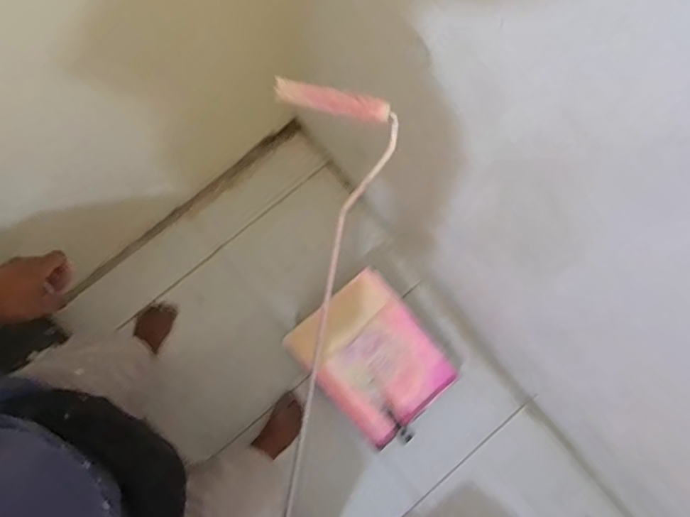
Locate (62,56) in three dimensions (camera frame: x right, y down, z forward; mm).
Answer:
(-424, -304, 769)

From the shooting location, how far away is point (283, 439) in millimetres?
1274

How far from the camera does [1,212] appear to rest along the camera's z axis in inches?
36.17

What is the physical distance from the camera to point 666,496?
1205 millimetres

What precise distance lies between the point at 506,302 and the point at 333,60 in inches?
27.84

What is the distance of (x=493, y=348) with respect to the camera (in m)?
1.284

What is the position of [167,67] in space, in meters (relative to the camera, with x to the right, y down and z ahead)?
(-0.321, -0.346, 0.928)

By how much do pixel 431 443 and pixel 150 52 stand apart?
1.046 metres

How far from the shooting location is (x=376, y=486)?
1240 mm

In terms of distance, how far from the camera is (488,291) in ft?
4.186

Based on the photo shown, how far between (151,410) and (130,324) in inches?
8.76

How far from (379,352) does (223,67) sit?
0.757 meters

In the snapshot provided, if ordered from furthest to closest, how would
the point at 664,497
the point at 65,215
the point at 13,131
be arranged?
the point at 664,497
the point at 65,215
the point at 13,131

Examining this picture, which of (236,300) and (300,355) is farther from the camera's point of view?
(236,300)

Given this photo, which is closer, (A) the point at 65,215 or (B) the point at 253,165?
(A) the point at 65,215

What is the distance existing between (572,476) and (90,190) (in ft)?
4.351

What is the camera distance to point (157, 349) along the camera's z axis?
131.7 cm

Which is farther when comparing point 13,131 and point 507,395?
point 507,395

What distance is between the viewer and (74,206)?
104.7cm

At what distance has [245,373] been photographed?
1313mm

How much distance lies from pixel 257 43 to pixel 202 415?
34.68 inches

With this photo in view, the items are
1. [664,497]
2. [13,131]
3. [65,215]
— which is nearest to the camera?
[13,131]

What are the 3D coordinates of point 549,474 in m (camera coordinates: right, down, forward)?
(0.527, 0.556, 1.315)
